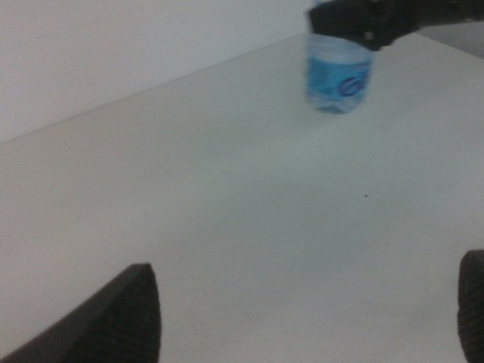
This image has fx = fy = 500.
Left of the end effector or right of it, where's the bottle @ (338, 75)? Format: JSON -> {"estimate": "right"}
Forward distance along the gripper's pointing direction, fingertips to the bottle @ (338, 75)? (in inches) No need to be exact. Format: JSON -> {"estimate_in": 17}
